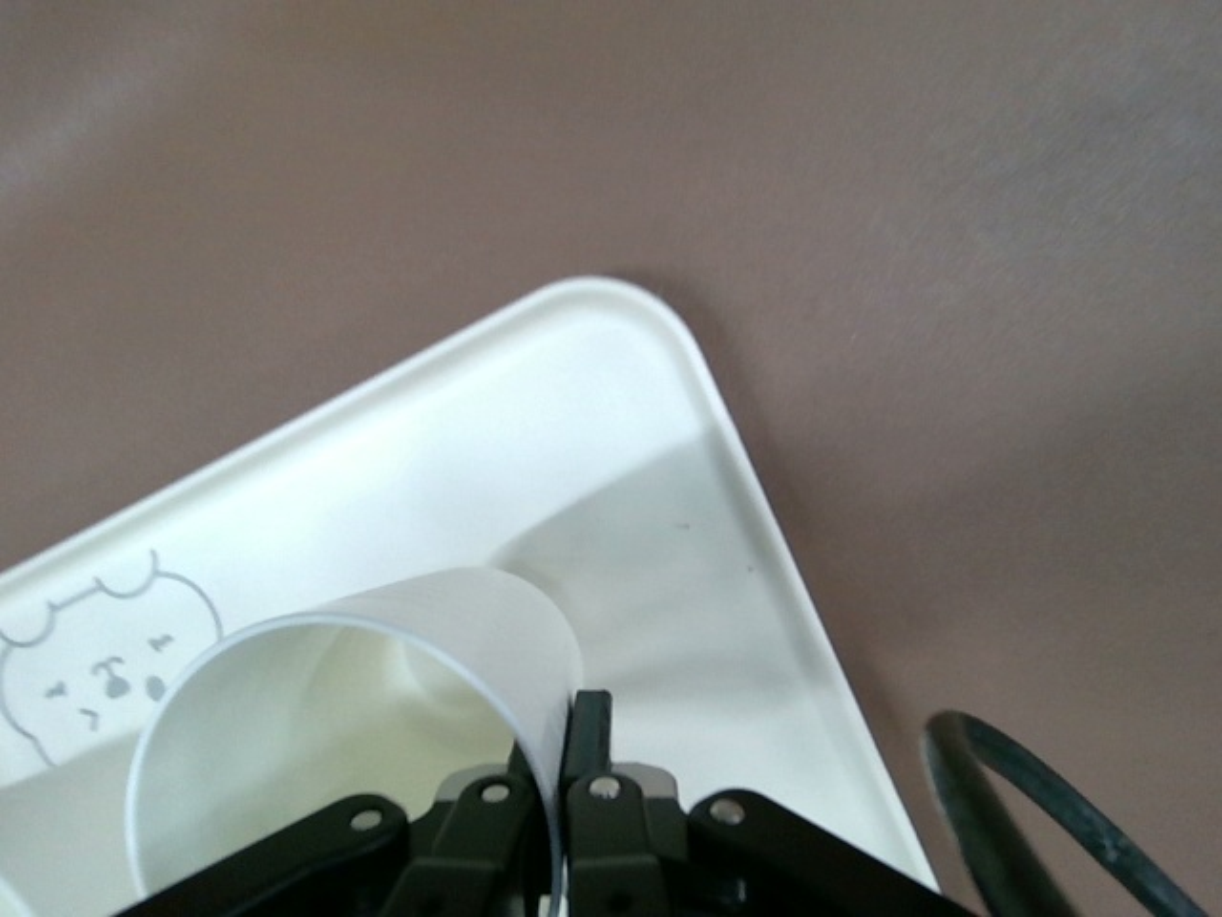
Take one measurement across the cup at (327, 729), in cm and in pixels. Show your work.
Real size ≈ 7.5 cm
Edge pixels: (143, 735), (564, 723)
Size in the image = sqrt((564 - 143)^2 + (735 - 723)^2) = 421 px
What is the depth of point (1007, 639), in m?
0.197
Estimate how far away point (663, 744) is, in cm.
21.6
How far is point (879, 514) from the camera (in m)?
0.201
